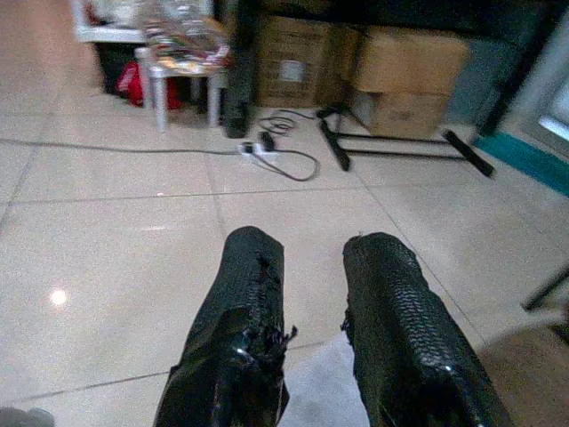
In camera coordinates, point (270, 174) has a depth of 125.1 cm.
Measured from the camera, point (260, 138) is 131.7 cm away.
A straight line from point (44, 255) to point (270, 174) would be 69.6 cm long.
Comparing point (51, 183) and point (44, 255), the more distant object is point (51, 183).
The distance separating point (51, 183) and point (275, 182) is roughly 68.2 cm.
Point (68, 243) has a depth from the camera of 92.1 cm.
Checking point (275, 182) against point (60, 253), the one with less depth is point (60, 253).
